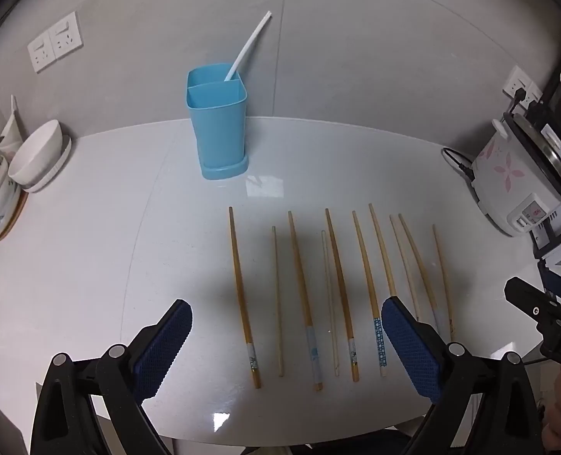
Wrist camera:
Is distance camera to the spot at <442, 304> smaller than 20 centimetres? (yes/no) No
Tell me the distance from the viewpoint to the spot at <281, 302>. Answer in centimetres. Digits only. 27.3
Please determine how far apart the spot at <224, 169> and the spot at <190, 180> are. Answer in centimetres. Digits only. 6.1
is the spot at <347, 199> closer than 50 centimetres to the camera
(yes/no) Yes
Does the spot at <190, 180> appear closer to the camera than the spot at <411, 122> in this picture? (yes/no) Yes
Distance of the spot at <312, 54> from the lens (centimetres)? Digits only. 32.9
How far into the scene is the spot at <224, 169>, counting from the camera (centimetres)? Digits only. 34.8
Estimate, in the real 3D scene, the distance from the spot at <281, 302> to the spot at <347, 199>. Answer in centimetres. Digits only. 19.0
